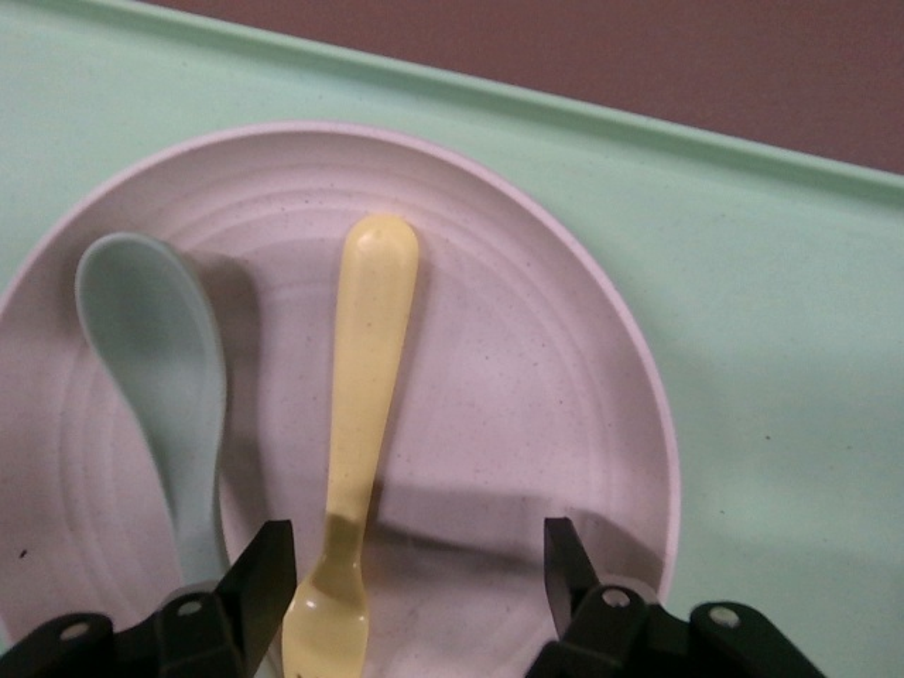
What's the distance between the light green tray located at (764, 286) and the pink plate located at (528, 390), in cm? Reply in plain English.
7 cm
